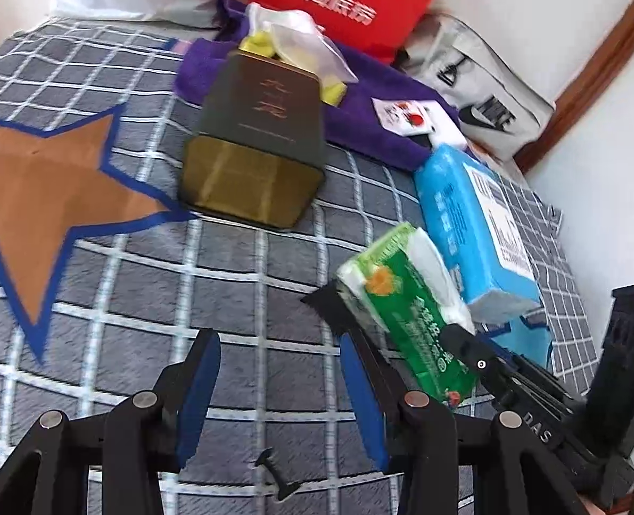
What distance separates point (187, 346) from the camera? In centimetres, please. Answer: 15.0
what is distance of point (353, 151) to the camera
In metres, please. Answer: 0.307
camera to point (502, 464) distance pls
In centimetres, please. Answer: 5.5
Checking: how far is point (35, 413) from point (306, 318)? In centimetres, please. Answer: 15.9
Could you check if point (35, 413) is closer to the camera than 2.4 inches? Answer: No.
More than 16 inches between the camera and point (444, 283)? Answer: No.
